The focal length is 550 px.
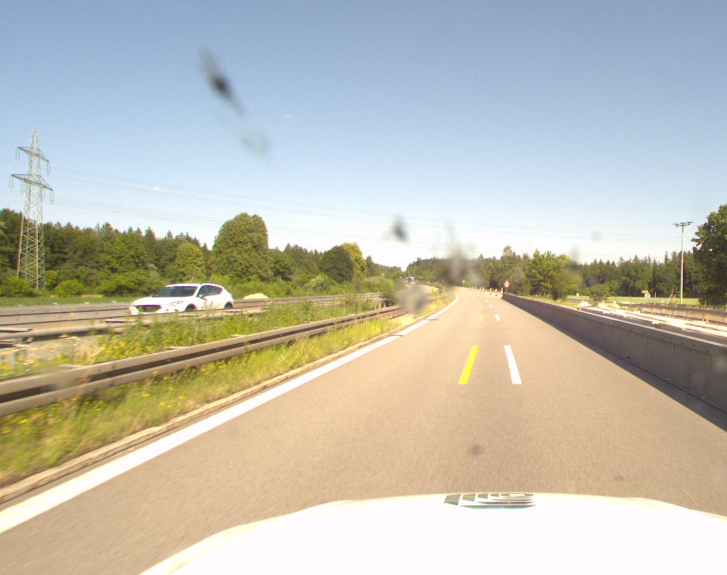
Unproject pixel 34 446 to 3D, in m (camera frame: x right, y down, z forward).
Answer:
(-2.70, 1.34, 5.40)

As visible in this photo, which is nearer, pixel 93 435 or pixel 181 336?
pixel 93 435

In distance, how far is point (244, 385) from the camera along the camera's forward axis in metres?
8.86

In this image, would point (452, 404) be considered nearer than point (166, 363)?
Yes

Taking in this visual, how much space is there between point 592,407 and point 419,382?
323 cm

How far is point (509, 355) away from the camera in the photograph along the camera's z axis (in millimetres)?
12140

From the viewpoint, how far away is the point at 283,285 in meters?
56.1

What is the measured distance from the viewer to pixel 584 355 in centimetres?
1156

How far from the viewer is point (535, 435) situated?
17.7 ft

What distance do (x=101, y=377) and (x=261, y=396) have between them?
2273mm

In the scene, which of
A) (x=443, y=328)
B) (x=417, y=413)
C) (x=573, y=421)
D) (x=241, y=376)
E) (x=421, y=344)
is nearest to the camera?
(x=573, y=421)

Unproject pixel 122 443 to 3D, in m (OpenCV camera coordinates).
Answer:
(-2.28, 1.53, 6.08)

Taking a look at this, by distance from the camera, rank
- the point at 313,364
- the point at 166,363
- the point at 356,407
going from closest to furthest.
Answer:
the point at 356,407, the point at 166,363, the point at 313,364

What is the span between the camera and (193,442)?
20.5 ft

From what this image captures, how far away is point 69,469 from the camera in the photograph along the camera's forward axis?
17.6 feet

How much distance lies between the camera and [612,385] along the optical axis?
7832 mm

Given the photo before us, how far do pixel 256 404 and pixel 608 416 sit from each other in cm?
471

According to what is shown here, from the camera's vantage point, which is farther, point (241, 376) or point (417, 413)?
point (241, 376)

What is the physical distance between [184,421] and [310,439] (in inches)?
71.1

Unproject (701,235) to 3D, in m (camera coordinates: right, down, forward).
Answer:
(41.94, -6.35, 60.64)

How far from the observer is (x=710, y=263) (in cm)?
5798

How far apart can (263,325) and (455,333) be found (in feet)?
27.8

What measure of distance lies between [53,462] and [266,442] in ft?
5.72
